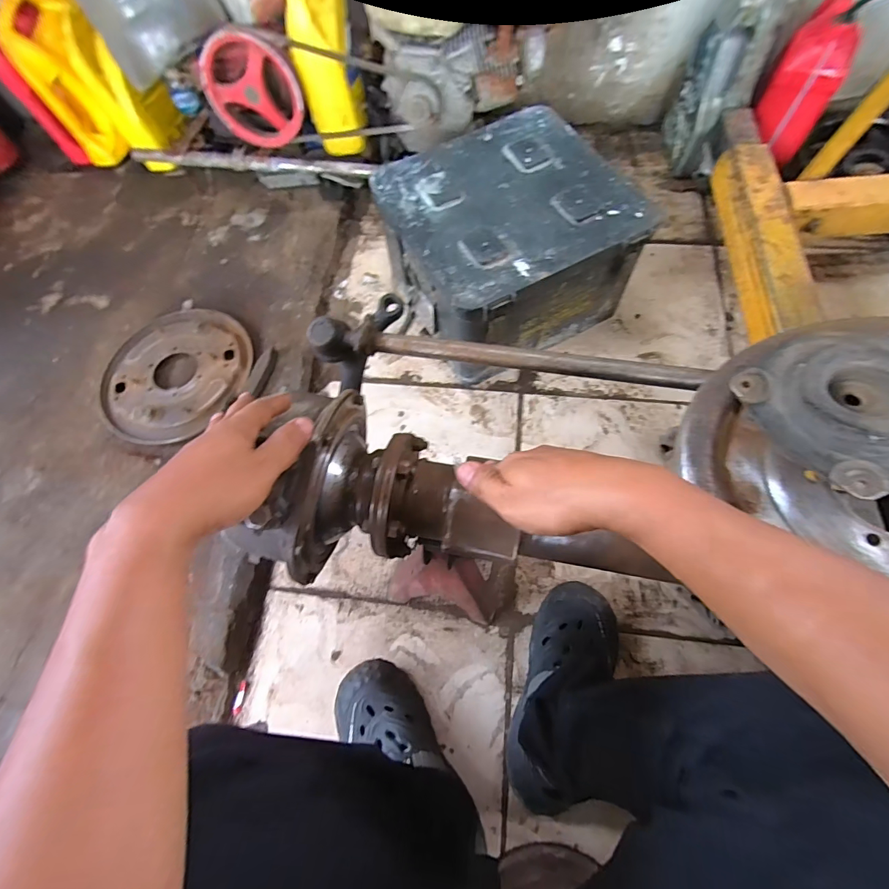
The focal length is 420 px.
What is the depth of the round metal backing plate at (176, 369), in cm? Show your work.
Edge pixels: (103, 375), (249, 375)
Physical span ≈ 28.9 cm
Span in pixels = 249 - 103 = 146 px
Depth = focal length × physical span / span in pixels = 420 × 28.9 / 146 = 83.1 cm
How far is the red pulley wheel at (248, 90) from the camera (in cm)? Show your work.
Edge pixels: (213, 33), (291, 143)
Physical span ≈ 26.6 cm
Span in pixels = √((291 - 213)² + (143 - 33)²) = 135 px
Depth = focal length × physical span / span in pixels = 420 × 26.6 / 135 = 82.8 cm
